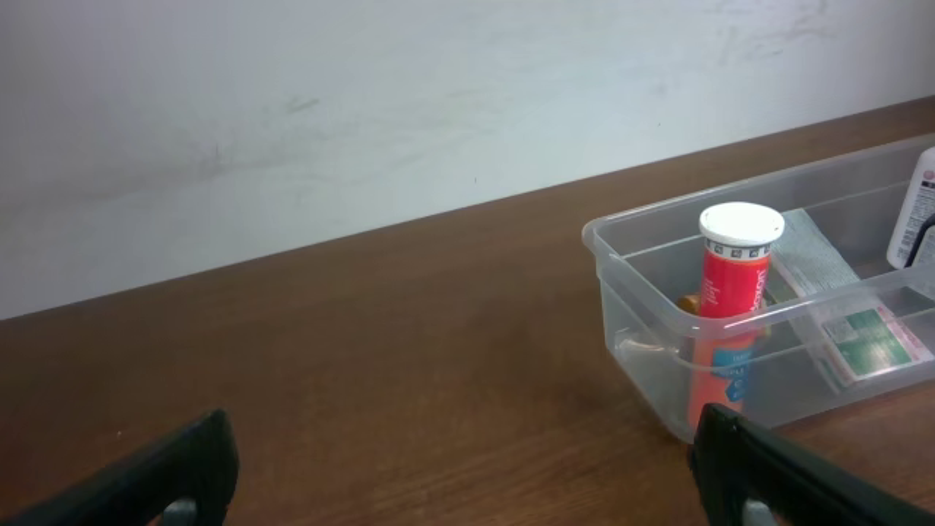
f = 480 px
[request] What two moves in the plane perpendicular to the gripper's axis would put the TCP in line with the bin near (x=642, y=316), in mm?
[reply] 100 mm right, then 74 mm down.
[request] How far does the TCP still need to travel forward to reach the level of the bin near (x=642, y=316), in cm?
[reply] 16.0 cm.
